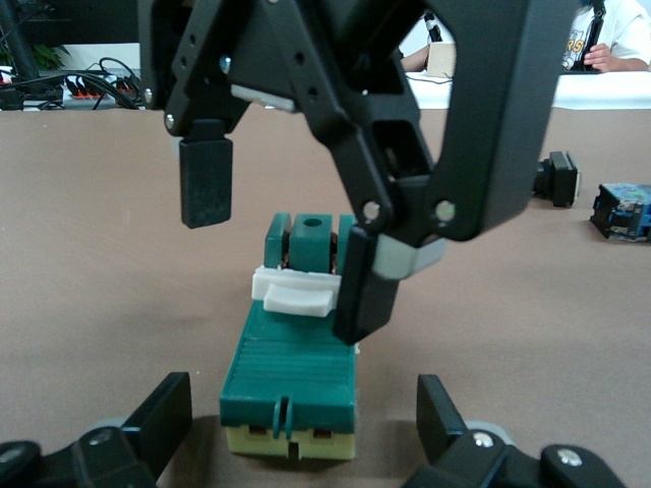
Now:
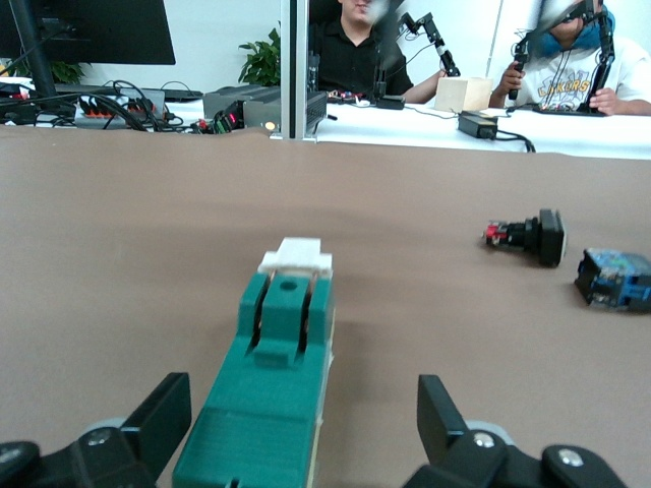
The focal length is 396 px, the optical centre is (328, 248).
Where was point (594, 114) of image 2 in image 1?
[589, 72]
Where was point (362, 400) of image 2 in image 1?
[394, 333]
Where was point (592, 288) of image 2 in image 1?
[610, 220]
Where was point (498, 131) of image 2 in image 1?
hidden
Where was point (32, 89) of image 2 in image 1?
[14, 76]
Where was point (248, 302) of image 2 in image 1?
[274, 239]
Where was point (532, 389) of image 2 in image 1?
[561, 315]
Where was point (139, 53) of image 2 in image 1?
[123, 31]
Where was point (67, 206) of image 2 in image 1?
[68, 180]
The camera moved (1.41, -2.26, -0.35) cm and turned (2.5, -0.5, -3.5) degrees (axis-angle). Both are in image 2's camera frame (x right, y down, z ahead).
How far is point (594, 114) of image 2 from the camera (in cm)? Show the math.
Match in image 1: (589, 72)
Lens distortion: small
Without the rotation = (589, 72) rotated by (-2.5, 0.5, 3.5) degrees = (599, 107)
Parallax in y = 107 − 114 = -7 px, too small to triangulate
Depth by eye ≈ 125.1 cm
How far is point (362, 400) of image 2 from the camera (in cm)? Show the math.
Match in image 1: (394, 333)
Lens distortion: small
Without the rotation = (394, 333) rotated by (-2.5, 0.5, 3.5) degrees = (392, 355)
Parallax in y = 355 − 400 = -45 px
Pixels from centre = 355 − 248 = 107 px
Depth = (focal length × move down − pixels from centre × move ahead) ÷ parallax = (396 × (-2.26) − 107 × (-0.35)) ÷ (-45) = (-894.96 − (-37.45)) ÷ (-45) = -857.51 ÷ (-45) = 19.1 cm
